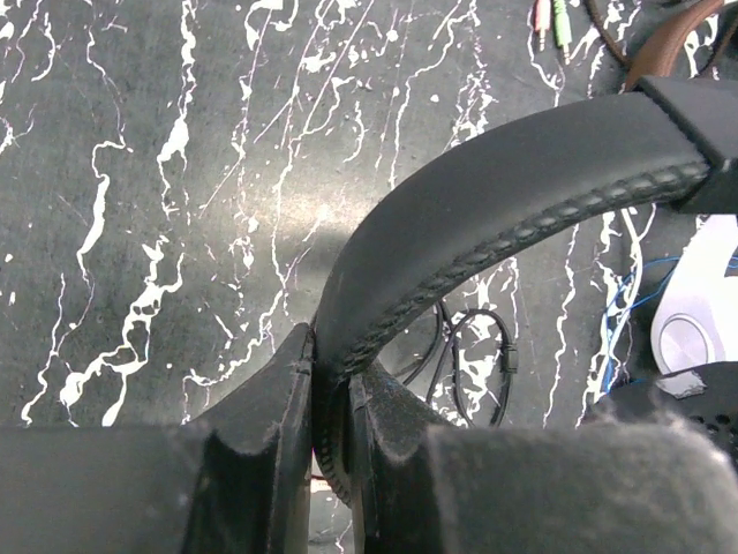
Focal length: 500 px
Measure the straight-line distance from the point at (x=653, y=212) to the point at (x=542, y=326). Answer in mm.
About 120mm
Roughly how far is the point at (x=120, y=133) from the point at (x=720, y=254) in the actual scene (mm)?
About 376mm
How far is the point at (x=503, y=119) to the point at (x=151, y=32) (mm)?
About 233mm
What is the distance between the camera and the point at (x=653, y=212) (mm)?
About 378mm
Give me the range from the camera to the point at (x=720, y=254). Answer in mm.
About 322mm
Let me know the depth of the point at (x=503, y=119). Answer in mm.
About 347mm
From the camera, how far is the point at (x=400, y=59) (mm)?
About 329mm
